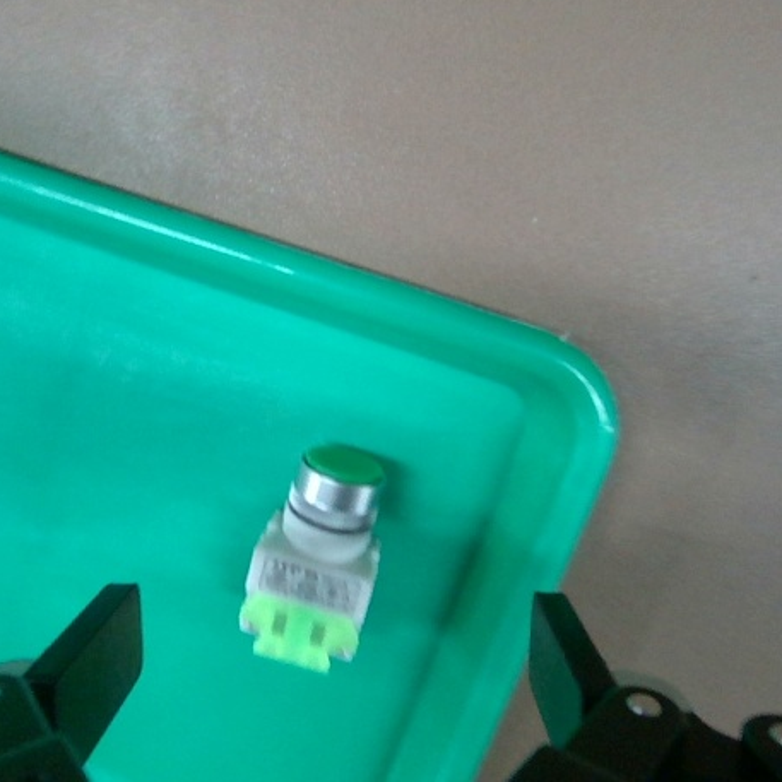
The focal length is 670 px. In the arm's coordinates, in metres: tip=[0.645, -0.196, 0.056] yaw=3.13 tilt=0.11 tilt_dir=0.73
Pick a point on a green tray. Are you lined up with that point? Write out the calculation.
Green tray: at (86, 375)
Where the gripper would land: (351, 574)
Error right in the picture ≈ -0.092 m
Error up in the picture ≈ 0.055 m
Picture right, in the arm's axes = (cos(yaw), sin(yaw)) = (cos(3.13), sin(3.13)) = (-1.000, 0.012)
Picture up, in the arm's axes = (-sin(yaw), cos(yaw)) = (-0.012, -1.000)
Move = error right × picture right + error up × picture up = -0.092 × (-1.000, 0.012) + 0.055 × (-0.012, -1.000) = (0.091, -0.056) m
Target = tip + move = (0.645, -0.196) + (0.091, -0.056) = (0.736, -0.252) m
Distance to move = √(0.091² + (-0.056)²) = 0.107 m
Lined up (within 0.02 m)? 0.107 ≥ 0.02, so no
